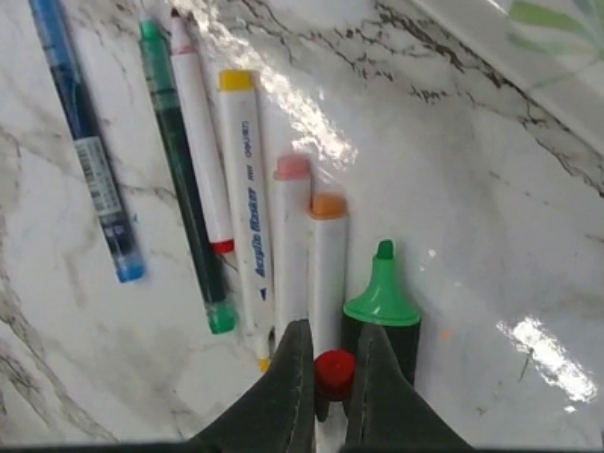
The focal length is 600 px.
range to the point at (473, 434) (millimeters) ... 208
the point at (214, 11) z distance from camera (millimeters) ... 211
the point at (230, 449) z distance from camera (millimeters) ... 75
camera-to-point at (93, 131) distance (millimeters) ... 237
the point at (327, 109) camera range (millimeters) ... 203
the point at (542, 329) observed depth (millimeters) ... 189
